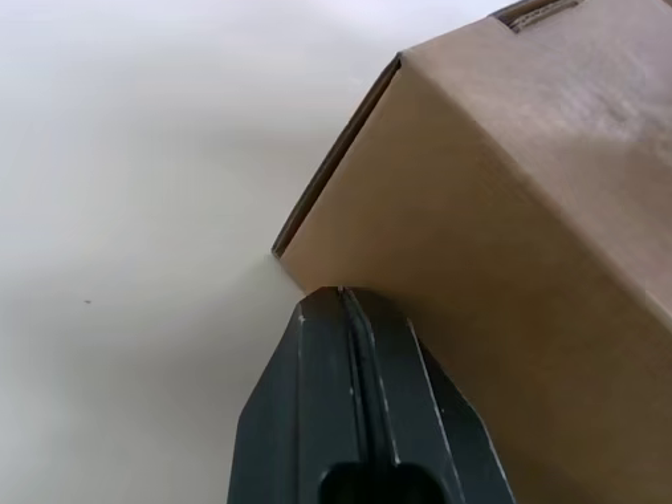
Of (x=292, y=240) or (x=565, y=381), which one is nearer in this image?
(x=565, y=381)

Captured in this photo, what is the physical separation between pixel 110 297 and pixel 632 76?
0.369 ft

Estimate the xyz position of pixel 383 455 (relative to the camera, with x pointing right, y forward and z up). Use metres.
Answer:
(0.005, 0.056, -0.022)

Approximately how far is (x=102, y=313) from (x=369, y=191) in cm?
5.3

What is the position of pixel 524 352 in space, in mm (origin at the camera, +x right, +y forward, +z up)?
(28, 77, -15)

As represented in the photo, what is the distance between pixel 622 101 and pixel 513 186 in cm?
4.6

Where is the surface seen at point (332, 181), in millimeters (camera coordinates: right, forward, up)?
(-1, 91, 12)

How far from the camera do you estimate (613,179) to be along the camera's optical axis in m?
0.079

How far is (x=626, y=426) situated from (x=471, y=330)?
0.080ft

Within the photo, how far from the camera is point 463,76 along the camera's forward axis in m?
0.078

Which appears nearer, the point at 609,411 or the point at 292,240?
the point at 609,411

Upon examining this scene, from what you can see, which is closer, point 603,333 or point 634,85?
point 603,333

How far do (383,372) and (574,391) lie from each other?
31mm

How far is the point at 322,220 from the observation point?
3.78 inches

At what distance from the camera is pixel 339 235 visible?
94mm

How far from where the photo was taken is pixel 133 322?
0.093m

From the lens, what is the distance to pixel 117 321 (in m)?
0.092

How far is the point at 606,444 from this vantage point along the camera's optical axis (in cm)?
7.5

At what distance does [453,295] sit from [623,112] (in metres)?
0.049

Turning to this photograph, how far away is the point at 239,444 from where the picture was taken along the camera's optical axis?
5.9 cm

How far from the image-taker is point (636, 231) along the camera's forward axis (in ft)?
0.242
